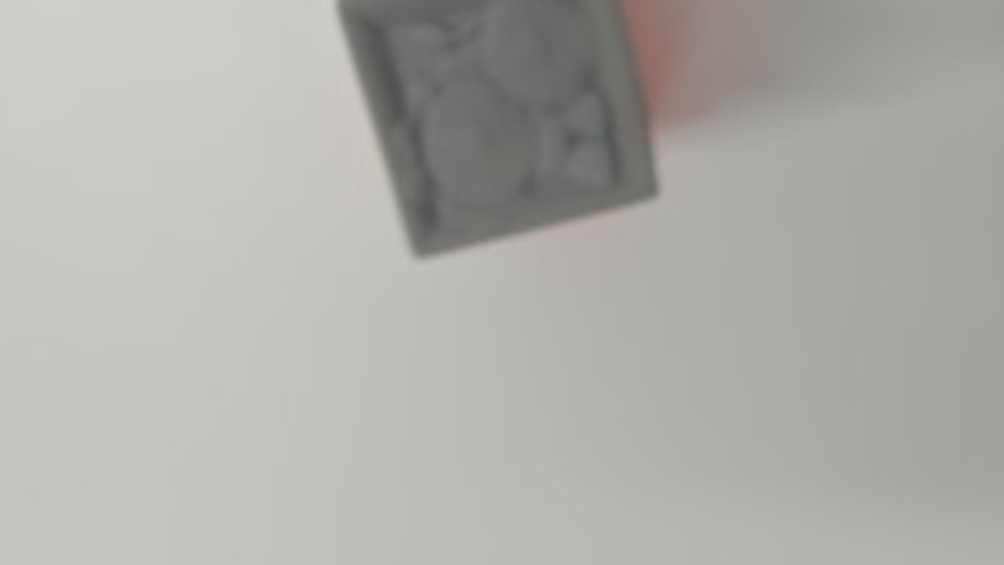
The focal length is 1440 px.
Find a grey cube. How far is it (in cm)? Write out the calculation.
Position in the image: (492, 58)
Endpoints: (375, 126), (632, 59)
Size in pixels = sqrt((632 - 375)^2 + (126 - 59)^2) = 266 px
True size ≈ 5.5 cm
Depth = focal length * true size / size in pixels = 1440 * 5.5 / 266 = 29.8 cm
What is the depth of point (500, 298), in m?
0.415
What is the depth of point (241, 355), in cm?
42.2
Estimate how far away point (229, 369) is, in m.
0.423
